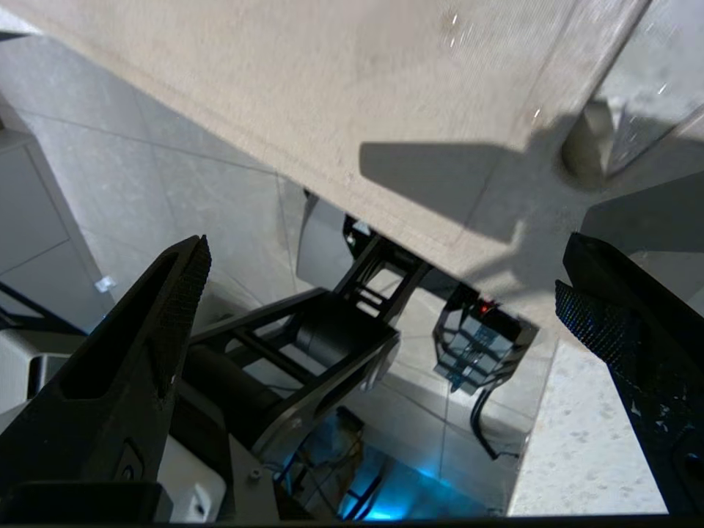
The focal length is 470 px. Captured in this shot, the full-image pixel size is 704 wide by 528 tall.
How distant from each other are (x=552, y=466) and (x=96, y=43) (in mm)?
264

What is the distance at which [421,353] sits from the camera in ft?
4.906

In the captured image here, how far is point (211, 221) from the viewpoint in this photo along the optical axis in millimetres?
1741

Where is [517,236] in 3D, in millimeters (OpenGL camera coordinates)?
(49, 8, -142)

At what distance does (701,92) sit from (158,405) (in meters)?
0.128

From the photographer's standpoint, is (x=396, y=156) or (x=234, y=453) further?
(x=234, y=453)

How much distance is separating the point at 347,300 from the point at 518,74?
0.769 m

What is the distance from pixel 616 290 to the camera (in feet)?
0.312

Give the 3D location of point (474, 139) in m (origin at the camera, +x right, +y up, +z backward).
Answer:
(0.034, 0.035, -0.133)

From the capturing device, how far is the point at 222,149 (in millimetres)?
1483

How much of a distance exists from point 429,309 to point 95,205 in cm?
168.9

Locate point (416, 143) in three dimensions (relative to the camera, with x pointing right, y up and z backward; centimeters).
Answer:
(1.9, 3.6, -14.4)

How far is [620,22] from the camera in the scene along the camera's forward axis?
0.102 m

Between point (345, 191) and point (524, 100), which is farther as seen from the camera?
point (345, 191)

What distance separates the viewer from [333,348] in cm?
79.0

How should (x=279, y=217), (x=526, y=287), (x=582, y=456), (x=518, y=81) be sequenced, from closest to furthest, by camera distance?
(x=518, y=81) < (x=526, y=287) < (x=582, y=456) < (x=279, y=217)

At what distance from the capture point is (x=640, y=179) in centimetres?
11.6

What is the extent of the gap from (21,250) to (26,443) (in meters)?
2.728

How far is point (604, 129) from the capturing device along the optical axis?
0.114 metres

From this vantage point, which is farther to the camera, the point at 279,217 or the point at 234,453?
the point at 279,217

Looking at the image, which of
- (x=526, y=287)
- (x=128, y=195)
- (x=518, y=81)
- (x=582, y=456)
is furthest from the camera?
(x=128, y=195)

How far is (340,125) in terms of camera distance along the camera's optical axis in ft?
0.511

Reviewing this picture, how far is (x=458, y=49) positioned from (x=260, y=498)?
1.280 ft
